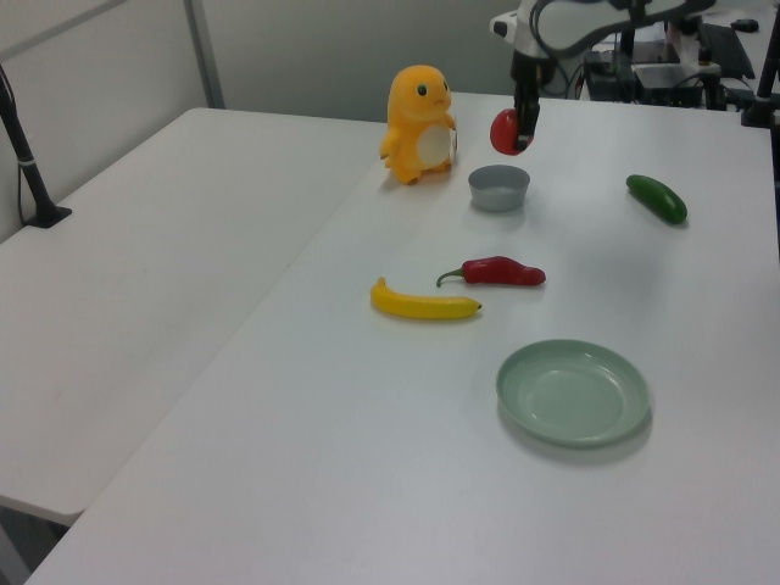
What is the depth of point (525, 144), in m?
1.323
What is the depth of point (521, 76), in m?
1.250
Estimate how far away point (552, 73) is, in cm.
125.1
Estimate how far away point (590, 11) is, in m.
1.025
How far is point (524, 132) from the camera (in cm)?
128.6
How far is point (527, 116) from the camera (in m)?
1.260
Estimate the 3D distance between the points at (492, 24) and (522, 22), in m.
0.075
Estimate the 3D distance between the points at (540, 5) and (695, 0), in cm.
21.7
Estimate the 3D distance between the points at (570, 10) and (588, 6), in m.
0.024
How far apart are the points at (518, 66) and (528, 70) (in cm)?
1.9
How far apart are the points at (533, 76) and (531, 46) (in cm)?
5.4
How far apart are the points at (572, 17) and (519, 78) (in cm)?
22.0
